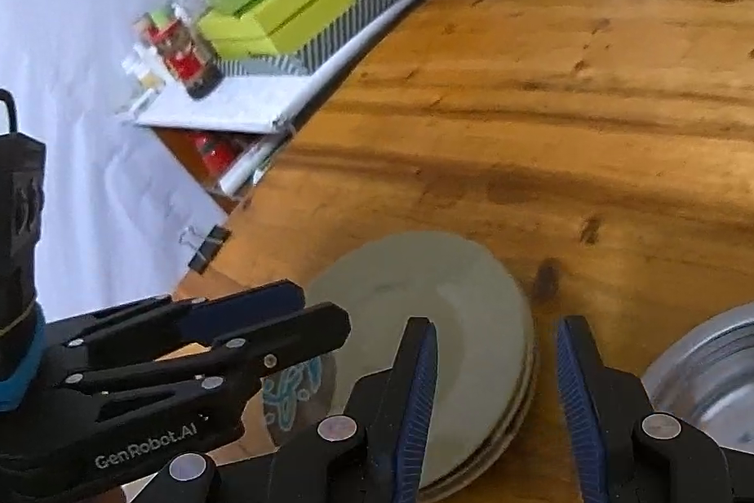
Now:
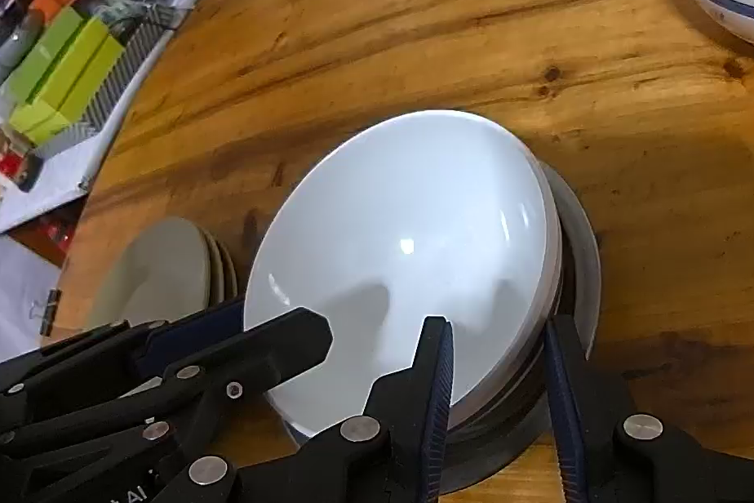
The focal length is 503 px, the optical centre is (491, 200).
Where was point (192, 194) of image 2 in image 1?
[457, 204]
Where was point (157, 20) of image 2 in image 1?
out of view
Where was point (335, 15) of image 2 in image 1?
[653, 70]
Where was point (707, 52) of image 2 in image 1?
out of view
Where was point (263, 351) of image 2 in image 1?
moved
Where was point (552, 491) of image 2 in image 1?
out of view
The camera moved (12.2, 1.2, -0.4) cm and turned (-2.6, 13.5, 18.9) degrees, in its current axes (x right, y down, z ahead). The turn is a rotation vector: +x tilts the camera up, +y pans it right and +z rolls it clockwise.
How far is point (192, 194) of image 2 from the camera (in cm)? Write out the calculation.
Match in image 1: (457, 204)
Lens distortion: too large to triangulate
Depth ≈ 32.5 cm
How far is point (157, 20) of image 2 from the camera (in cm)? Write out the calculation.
Match in image 1: out of view, so can't triangulate
Depth ≈ 59.1 cm
